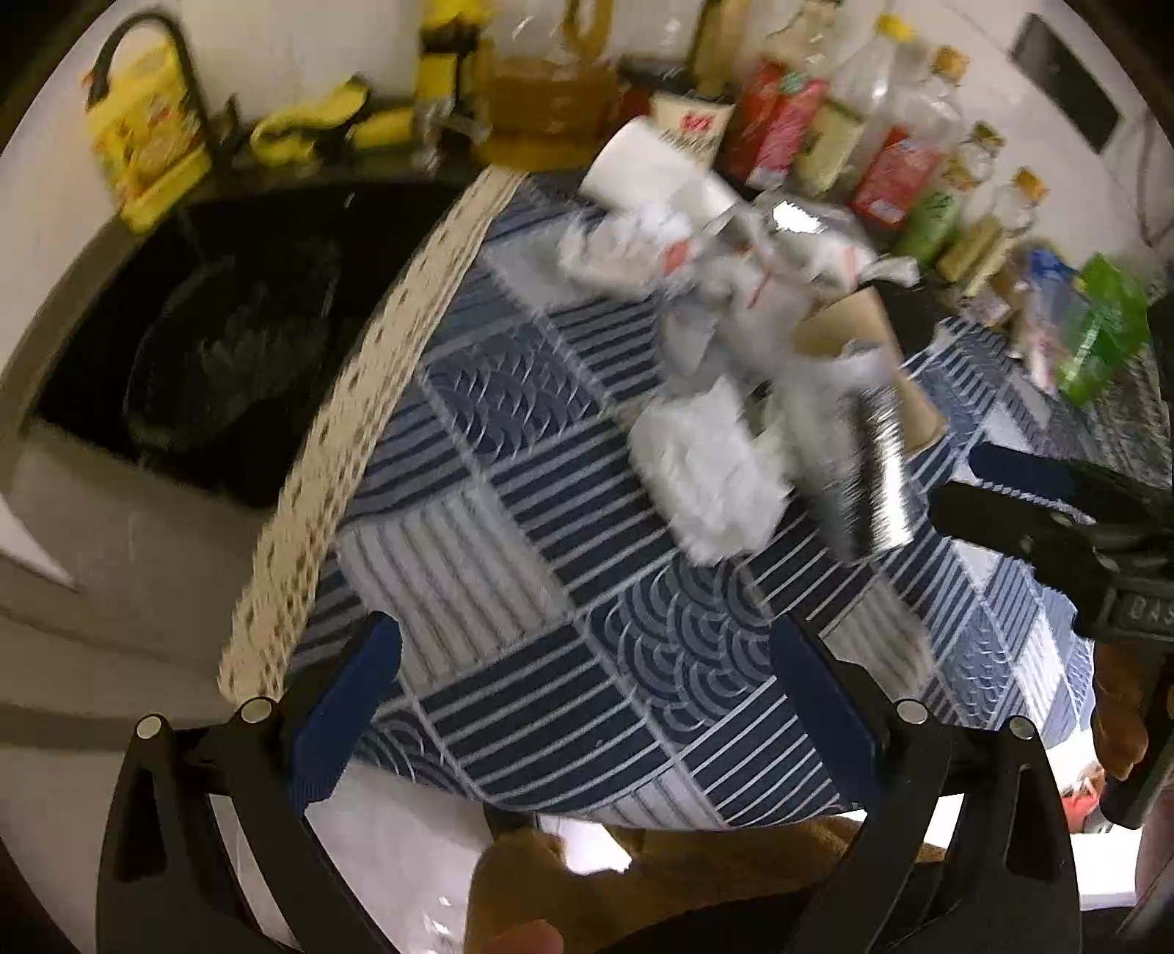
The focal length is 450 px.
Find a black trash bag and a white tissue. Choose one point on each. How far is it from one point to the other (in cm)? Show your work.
Black trash bag: pixel (242, 332), depth ≈ 37.9 cm
White tissue: pixel (715, 481), depth ≈ 17.4 cm
Gap across the image ≈ 47.5 cm
Depth gap = 37.9 - 17.4 = 20.5 cm
Straight-line distance = √(gap across the image² + depth gap²) = √(47.5² + 20.5²) = 51.7 cm
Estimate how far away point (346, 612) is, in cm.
16.8
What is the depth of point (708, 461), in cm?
17.4
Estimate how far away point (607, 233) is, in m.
0.216
